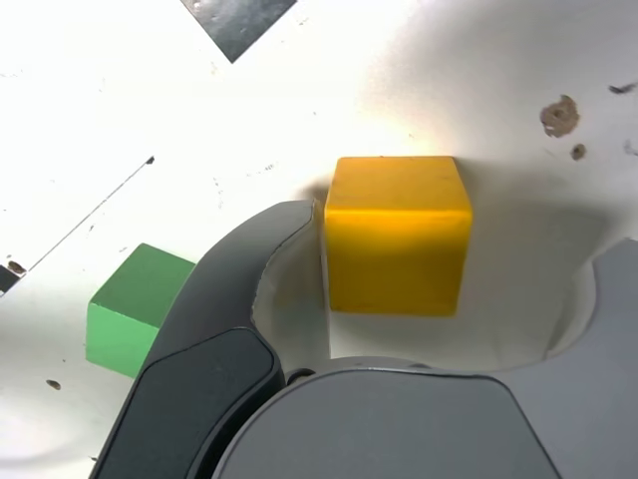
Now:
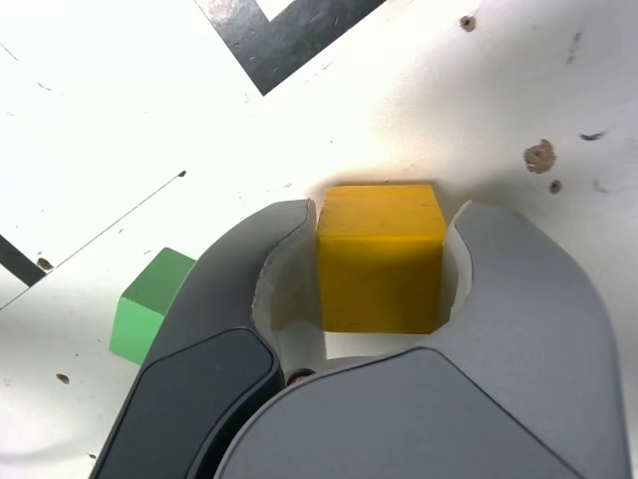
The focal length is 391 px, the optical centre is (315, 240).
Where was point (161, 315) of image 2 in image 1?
[139, 320]
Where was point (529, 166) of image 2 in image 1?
[547, 128]
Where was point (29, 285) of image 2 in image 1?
[4, 291]
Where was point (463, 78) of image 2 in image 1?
[466, 26]
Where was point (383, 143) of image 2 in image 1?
[375, 111]
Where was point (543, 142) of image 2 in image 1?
[564, 98]
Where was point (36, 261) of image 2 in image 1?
[7, 265]
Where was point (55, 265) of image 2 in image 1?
[27, 269]
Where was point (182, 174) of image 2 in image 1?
[150, 160]
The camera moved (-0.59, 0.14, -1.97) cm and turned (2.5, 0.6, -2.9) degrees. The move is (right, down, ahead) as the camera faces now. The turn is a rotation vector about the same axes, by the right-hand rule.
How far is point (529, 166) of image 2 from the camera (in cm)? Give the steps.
In image 1: (547, 128)
Lens distortion: small
Corrected for the turn = (547, 128) rotated by (-2.5, -0.6, 2.9) degrees = (544, 158)
Shift in x = 544 − 529 = 15 px
Pixels from centre = 544 − 315 = 229 px
Depth = (focal length × move right − pixels from centre × move ahead) / shift = (391 × (-0.59) − 229 × (-1.97)) / 15 = (-230.69 − (-451.13)) / 15 = 220.44 / 15 = 14.7 cm
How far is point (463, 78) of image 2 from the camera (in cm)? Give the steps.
In image 1: (466, 26)
Lens distortion: small
Corrected for the turn = (466, 26) rotated by (-2.5, -0.6, 2.9) degrees = (468, 56)
Shift in y = 56 − 78 = -22 px
Pixels from centre = 56 − 240 = -184 px
Depth = (focal length × move down − pixels from centre × move ahead) / shift = (391 × 0.14 − (-184) × (-1.97)) / (-22) = (54.74 − 362.48) / (-22) = -307.74 / (-22) = 14.0 cm
